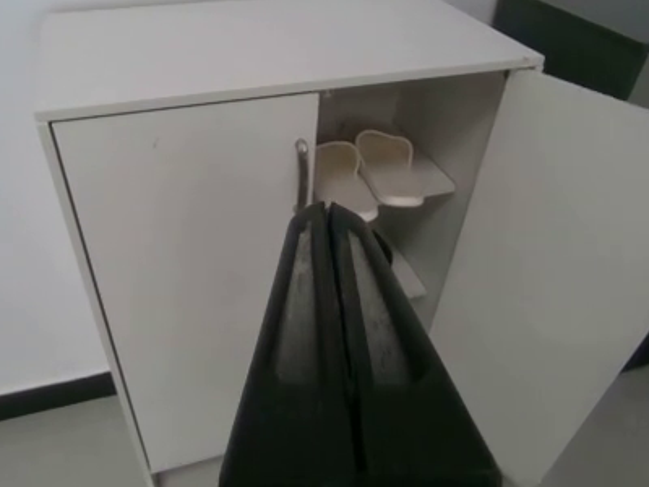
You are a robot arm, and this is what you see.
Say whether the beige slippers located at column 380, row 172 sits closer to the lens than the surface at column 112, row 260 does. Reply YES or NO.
NO

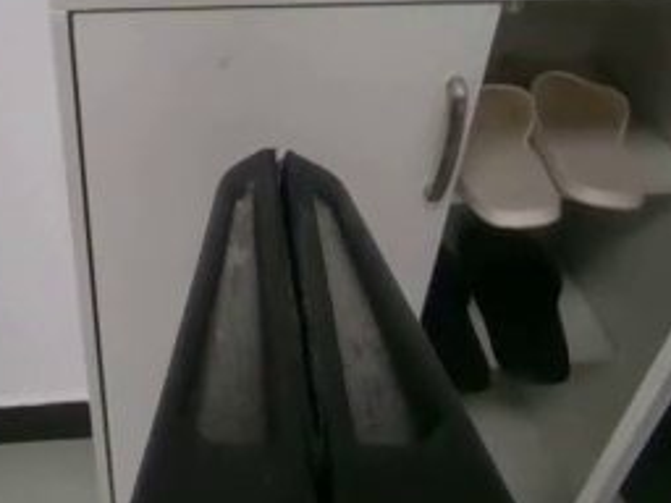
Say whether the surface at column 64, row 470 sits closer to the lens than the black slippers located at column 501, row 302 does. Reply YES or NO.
NO

